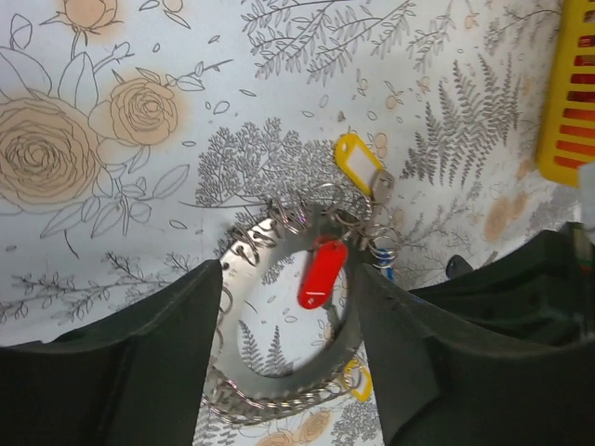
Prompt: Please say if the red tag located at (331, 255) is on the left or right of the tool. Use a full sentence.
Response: From the hand's current position, the red tag located at (331, 255) is to the right.

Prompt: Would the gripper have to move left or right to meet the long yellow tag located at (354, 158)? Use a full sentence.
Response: To line up with the long yellow tag located at (354, 158), the gripper must shift right.

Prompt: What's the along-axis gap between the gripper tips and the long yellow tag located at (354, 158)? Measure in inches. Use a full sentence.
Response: Along the tool axis, the long yellow tag located at (354, 158) sits beyond the tool tip by 3.6 in.

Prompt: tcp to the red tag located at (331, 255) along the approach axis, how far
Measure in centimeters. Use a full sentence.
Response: The remaining forward travel before the fingers are even with the red tag located at (331, 255) is 4.6 cm.

